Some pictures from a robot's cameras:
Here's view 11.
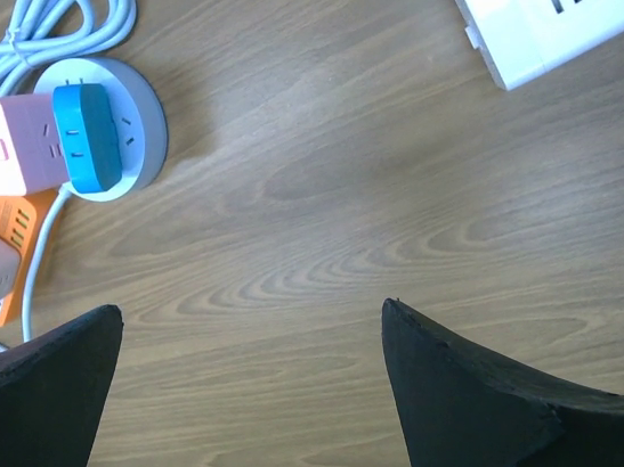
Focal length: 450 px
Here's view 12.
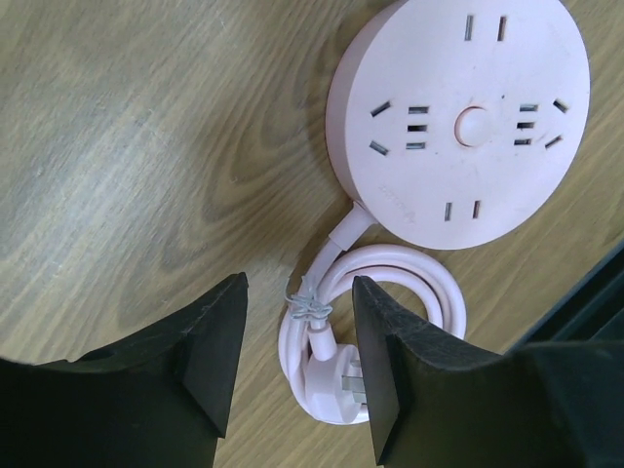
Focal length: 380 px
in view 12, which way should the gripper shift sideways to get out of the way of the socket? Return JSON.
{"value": "left"}

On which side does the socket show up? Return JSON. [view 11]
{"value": "right"}

